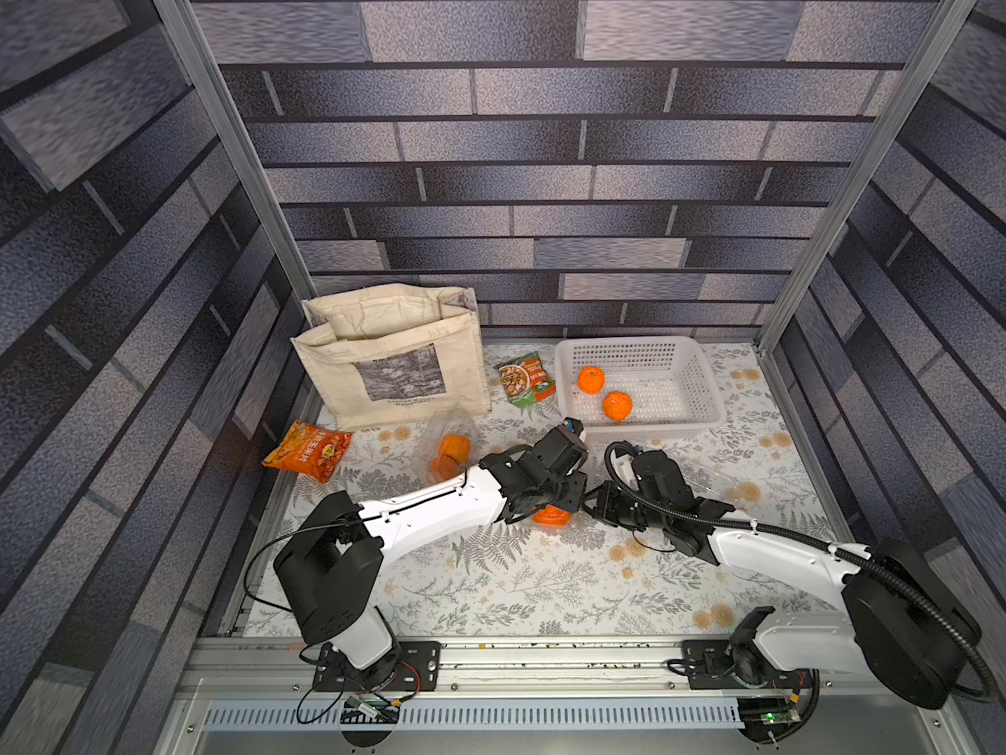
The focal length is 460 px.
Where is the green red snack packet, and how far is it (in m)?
(525, 382), 1.136 m
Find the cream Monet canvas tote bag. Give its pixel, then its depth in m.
(393, 353), 0.884 m
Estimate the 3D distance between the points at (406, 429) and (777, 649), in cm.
80.6
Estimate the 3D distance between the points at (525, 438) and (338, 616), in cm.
63.2
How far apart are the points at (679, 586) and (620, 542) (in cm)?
12.8
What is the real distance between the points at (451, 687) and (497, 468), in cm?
40.5
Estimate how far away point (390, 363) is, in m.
0.908
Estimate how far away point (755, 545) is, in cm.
56.1
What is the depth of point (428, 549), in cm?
88.7
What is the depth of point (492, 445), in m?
1.037
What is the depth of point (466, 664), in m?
0.770
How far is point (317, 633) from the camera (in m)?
0.441
